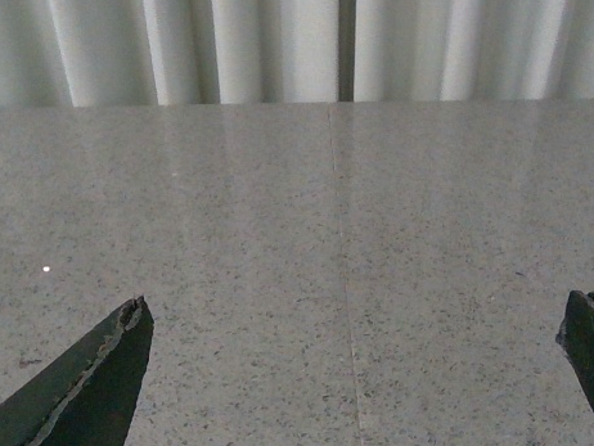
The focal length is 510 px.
1. Estimate depth: point column 142, row 109. Roughly is fine. Answer in a sentence.
The depth of point column 142, row 109 is 656 mm.
2. Does the gap between the lens and point column 454, row 243 exceed 500 mm? True or false?
False
3. Is it point column 226, row 172 or point column 269, row 297 that's closer to the camera? Answer in a sentence.
Between point column 226, row 172 and point column 269, row 297, the lens is nearest to point column 269, row 297.
4. From this vantage point, how far off is point column 453, row 240? Roughly is fine. Answer in a sentence.
Measured from the camera, point column 453, row 240 is 397 mm away.
5. For the log: distance between point column 142, row 109 and point column 269, row 297? Roughly is fine. Answer in a sentence.
The vector from point column 142, row 109 to point column 269, row 297 has a length of 409 mm.
